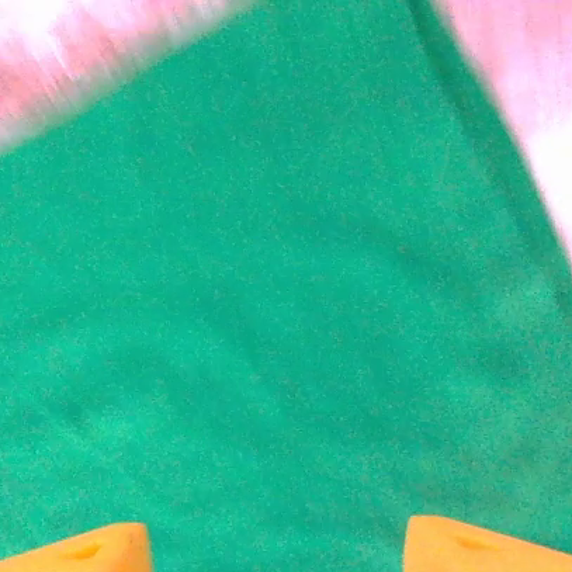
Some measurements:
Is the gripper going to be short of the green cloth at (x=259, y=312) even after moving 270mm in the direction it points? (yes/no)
no
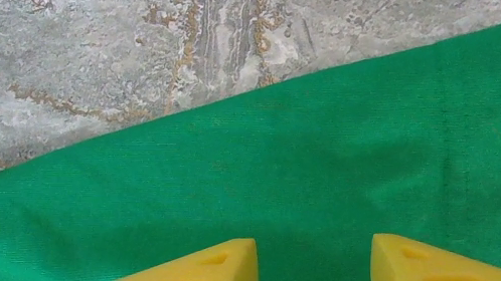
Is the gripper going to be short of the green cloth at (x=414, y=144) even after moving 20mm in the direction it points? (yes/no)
yes
